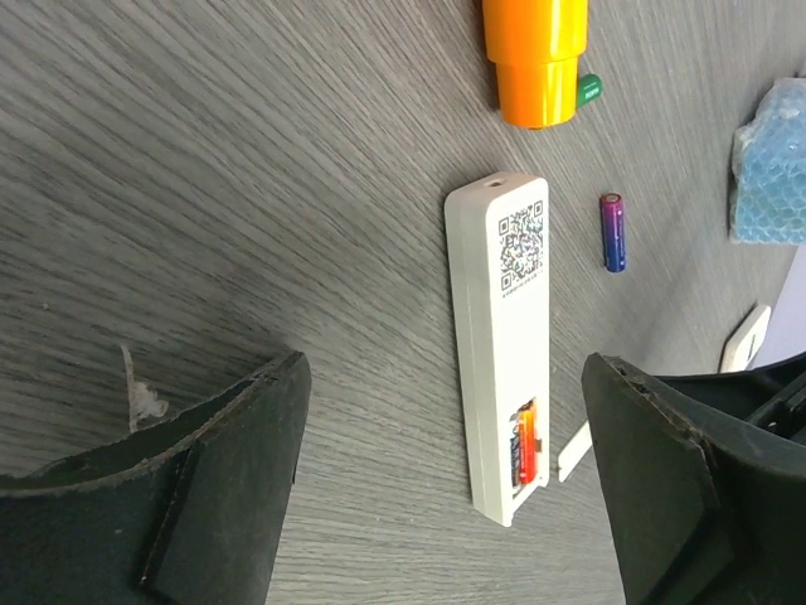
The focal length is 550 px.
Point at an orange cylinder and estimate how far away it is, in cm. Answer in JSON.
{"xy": [534, 28], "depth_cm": 15.6}
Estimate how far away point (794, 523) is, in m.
0.059
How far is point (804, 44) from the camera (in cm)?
51.2
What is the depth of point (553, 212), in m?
0.237
